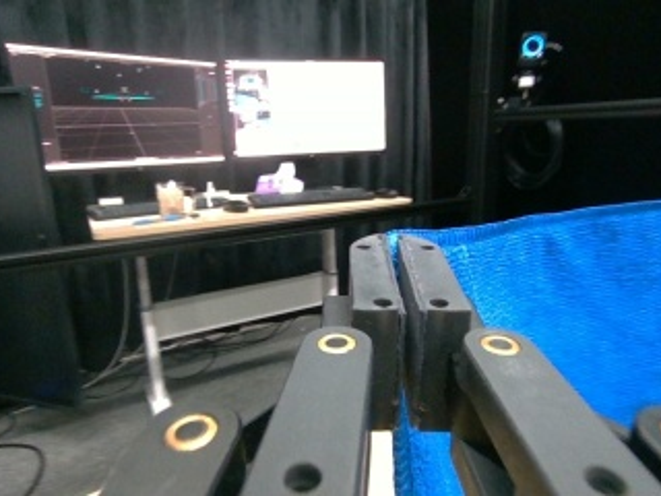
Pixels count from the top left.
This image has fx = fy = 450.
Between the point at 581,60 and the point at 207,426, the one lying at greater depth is the point at 581,60.
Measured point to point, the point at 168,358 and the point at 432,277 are 210cm apart.
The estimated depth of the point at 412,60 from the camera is 248cm.
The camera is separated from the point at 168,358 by 200cm.
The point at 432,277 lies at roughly 9cm from the camera.
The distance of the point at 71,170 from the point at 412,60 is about 185cm.
